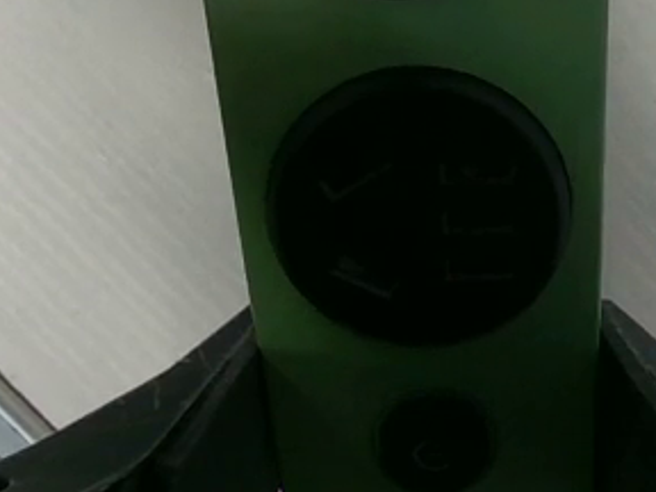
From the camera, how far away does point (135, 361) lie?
0.579 feet

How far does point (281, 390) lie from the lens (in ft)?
0.413

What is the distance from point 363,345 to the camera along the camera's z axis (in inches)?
4.76

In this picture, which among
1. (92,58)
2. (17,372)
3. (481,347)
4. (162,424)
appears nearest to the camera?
(162,424)

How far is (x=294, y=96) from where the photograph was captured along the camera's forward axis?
108 mm

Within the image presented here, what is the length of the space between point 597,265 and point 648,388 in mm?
18

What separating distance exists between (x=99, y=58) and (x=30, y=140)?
0.021 meters

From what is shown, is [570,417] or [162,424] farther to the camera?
[570,417]

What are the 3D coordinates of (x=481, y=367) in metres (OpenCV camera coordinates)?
(0.021, 0.016, 0.120)

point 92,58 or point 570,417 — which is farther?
point 92,58

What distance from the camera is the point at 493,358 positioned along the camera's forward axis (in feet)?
0.393

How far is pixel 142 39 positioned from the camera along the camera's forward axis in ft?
0.523

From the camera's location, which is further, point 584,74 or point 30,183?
point 30,183

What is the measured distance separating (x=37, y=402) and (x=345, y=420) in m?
0.084

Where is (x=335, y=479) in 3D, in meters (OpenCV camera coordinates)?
(0.001, 0.033, 0.130)

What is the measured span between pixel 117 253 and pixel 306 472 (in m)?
0.063

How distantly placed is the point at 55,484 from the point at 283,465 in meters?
0.056

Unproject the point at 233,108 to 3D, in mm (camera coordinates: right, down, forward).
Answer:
(-11, -17, 110)

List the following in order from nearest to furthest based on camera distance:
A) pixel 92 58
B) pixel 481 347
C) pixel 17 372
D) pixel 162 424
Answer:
pixel 162 424 → pixel 481 347 → pixel 92 58 → pixel 17 372

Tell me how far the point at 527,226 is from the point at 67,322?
0.104 metres

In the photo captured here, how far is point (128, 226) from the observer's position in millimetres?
170

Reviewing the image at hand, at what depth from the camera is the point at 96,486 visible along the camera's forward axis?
77 millimetres

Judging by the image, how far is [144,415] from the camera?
0.323 ft
